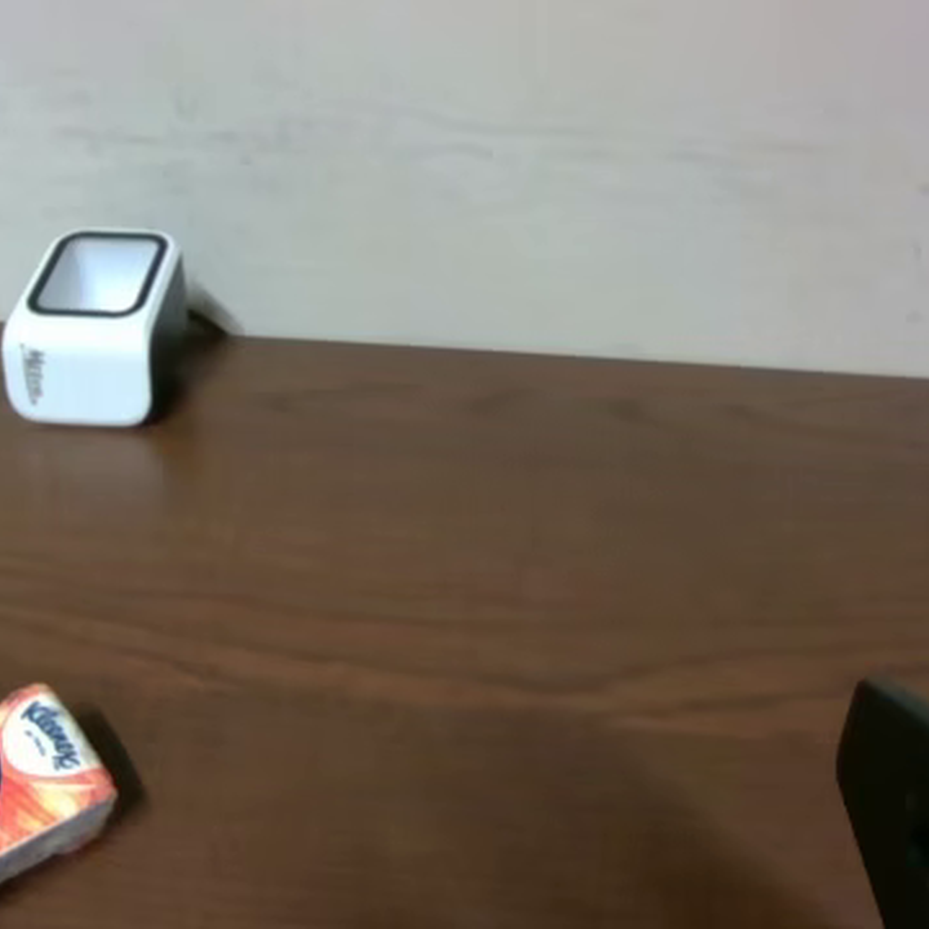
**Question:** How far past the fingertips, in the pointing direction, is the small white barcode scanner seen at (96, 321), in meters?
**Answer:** About 0.393 m.

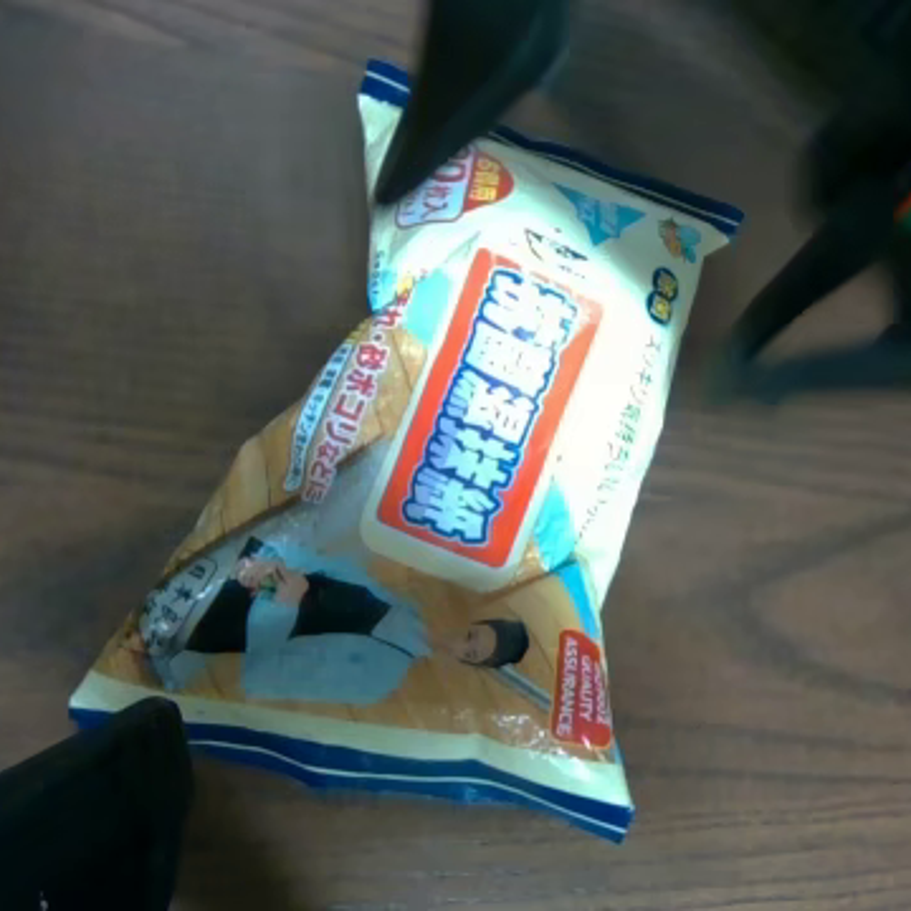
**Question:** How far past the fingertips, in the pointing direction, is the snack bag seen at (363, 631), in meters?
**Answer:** About 0.094 m.

